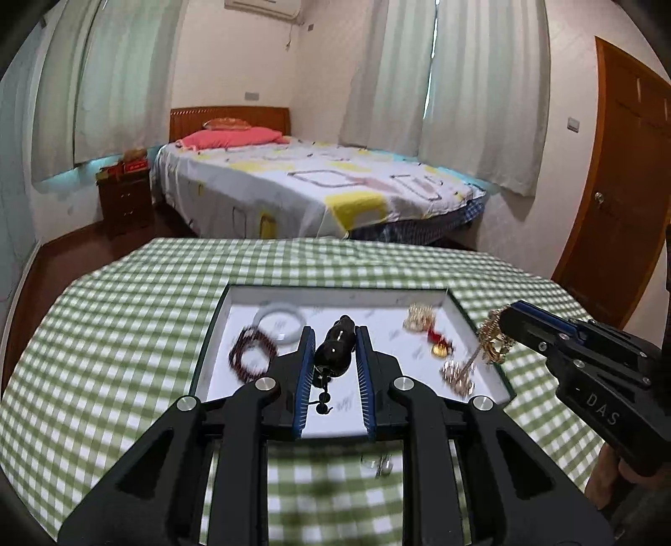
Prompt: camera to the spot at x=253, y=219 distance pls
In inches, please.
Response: 30.8 inches

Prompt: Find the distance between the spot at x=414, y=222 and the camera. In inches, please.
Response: 35.6 inches

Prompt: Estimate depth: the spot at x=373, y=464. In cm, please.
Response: 18.0 centimeters

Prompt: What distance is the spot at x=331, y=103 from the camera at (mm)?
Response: 2126 millimeters

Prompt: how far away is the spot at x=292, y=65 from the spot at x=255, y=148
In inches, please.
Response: 64.8 inches

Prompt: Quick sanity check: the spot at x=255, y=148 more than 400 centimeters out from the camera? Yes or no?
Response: No

